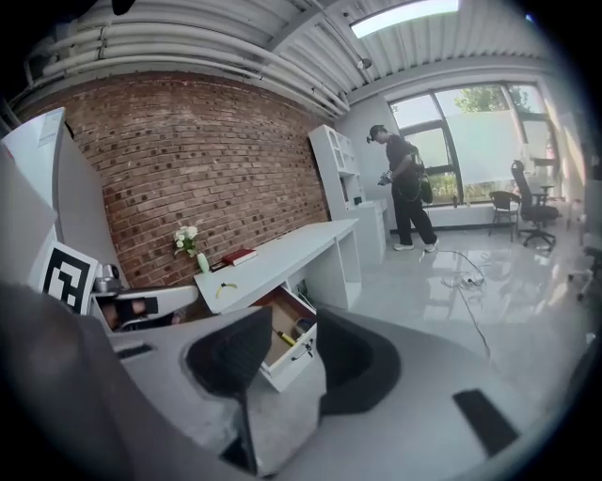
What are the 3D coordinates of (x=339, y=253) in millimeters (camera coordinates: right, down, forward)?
(310, 93, 994)

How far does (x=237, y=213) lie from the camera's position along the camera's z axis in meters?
1.03

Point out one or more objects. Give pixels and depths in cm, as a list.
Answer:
- drawer [293,362]: 41.7 cm

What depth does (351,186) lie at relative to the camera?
2131 millimetres

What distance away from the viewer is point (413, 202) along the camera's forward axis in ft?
4.95

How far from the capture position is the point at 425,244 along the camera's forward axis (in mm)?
1635

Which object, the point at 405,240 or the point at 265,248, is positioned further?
the point at 405,240

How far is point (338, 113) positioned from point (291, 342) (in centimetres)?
319.9

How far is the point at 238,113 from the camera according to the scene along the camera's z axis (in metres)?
0.99

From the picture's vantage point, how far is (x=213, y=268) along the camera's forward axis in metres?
0.81

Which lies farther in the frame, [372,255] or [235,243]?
[372,255]

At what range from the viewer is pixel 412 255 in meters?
1.55

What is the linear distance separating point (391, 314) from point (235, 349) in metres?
1.27

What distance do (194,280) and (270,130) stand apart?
154.1 cm

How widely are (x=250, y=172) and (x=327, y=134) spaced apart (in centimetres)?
112.4

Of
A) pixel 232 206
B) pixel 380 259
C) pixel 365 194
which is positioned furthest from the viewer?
pixel 365 194

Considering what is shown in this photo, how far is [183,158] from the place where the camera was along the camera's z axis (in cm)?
73.3

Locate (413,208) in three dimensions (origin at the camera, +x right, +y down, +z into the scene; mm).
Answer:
(1547, -425, 1537)
